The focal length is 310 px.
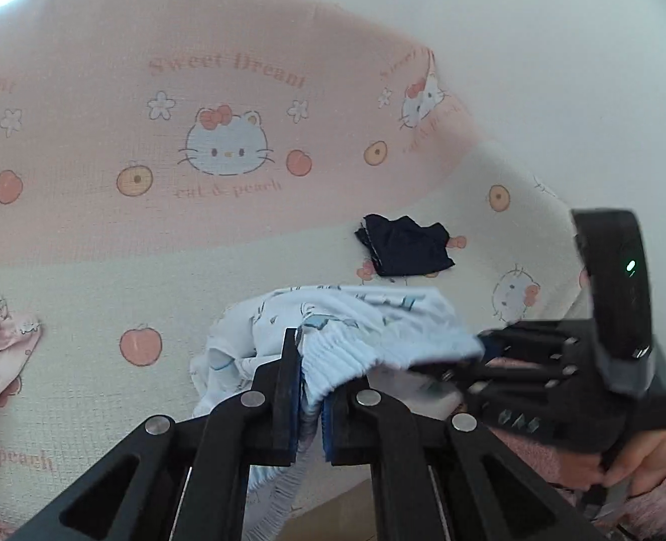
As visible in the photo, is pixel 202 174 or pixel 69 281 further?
pixel 202 174

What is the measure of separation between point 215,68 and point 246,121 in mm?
133

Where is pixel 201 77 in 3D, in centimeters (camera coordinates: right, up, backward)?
(-24.3, 36.5, -45.9)

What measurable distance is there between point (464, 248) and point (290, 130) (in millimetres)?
468

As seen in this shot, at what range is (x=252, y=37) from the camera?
46.6cm

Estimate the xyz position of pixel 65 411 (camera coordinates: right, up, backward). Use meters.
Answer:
(-0.279, -0.157, -0.207)

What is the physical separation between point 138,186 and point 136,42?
27.6 centimetres

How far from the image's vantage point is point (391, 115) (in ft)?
2.396

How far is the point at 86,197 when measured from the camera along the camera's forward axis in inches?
15.62

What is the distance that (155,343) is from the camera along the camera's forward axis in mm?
313

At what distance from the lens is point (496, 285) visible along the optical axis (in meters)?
0.596

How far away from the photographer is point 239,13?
42.0cm

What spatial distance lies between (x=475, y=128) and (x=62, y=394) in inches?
36.62

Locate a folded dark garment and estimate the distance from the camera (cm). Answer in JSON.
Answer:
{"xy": [407, 248], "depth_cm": 57.2}

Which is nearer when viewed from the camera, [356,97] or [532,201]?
[532,201]

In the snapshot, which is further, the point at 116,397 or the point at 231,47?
the point at 231,47

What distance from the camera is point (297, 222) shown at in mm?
556

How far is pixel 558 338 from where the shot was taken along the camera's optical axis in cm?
13.9
